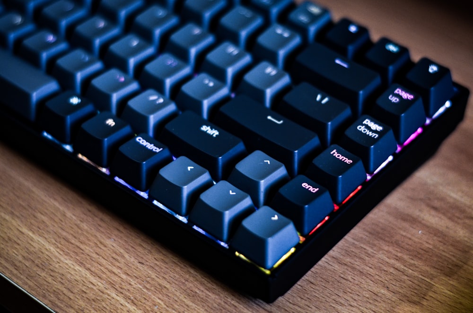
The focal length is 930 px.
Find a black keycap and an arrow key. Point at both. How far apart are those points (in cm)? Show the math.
Black keycap: pixel (268, 133), depth ~ 34.5 cm
Arrow key: pixel (265, 237), depth ~ 30.7 cm
Difference in the image plane ~ 3.6 cm
Depth difference = 34.5 - 30.7 = 3.8 cm
Total distance = sqrt(difference in the image plane**2 + depth difference**2) = sqrt(3.6**2 + 3.8**2) = 5.2 cm
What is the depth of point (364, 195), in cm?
33.5
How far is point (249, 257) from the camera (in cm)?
31.1
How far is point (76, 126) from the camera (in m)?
0.355
